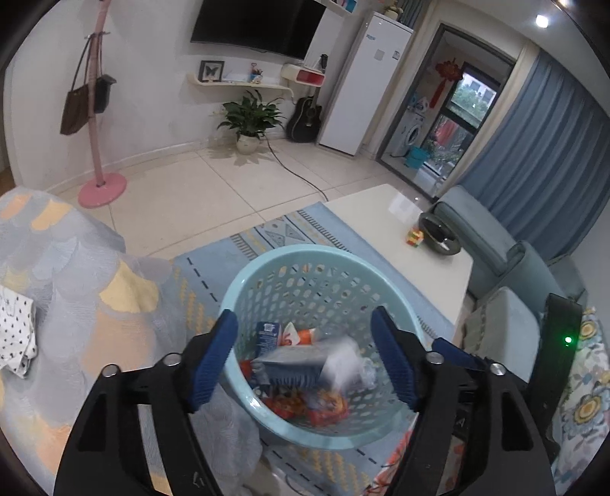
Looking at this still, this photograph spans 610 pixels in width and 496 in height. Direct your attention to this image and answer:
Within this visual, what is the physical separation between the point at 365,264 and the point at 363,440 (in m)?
0.24

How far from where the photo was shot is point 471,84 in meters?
2.40

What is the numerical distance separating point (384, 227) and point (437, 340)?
770 mm

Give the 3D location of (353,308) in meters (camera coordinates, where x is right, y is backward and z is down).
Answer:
(0.083, -0.385, 0.094)

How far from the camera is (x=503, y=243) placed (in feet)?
4.54

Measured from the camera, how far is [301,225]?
0.77 metres

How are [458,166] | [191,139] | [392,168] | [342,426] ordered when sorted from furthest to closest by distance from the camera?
[392,168] → [458,166] → [191,139] → [342,426]

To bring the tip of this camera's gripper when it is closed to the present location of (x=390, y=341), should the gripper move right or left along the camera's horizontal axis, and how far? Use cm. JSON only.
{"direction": "right", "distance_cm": 3.6}

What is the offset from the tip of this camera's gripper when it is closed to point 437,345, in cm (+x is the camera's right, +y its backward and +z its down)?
(13.7, -7.1, 6.0)

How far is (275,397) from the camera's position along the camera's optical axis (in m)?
0.31

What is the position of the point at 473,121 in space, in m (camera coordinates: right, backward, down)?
(2.857, -2.726, -2.239)

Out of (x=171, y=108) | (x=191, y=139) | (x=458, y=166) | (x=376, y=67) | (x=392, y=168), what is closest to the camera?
(x=171, y=108)

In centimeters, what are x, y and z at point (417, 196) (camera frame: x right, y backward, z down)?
(133.3, -249.1, -66.8)

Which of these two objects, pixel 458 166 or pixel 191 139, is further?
pixel 458 166

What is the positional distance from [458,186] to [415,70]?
143.7cm

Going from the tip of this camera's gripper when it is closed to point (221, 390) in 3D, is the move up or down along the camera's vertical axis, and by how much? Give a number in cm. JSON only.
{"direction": "down", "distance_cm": 8.1}

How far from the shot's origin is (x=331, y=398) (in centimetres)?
27.3

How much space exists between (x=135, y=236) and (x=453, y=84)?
4623 mm

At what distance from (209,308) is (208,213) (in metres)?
0.89

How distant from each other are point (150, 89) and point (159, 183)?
68.1 cm

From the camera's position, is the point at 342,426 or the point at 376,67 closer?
the point at 342,426

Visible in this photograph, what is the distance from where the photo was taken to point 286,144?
2.20 metres

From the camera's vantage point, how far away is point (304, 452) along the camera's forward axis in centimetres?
33.1

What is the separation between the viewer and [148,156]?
1348 mm

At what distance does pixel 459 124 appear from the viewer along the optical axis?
288.5 cm

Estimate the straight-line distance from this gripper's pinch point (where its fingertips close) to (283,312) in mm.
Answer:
290

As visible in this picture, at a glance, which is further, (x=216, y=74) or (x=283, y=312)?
(x=216, y=74)
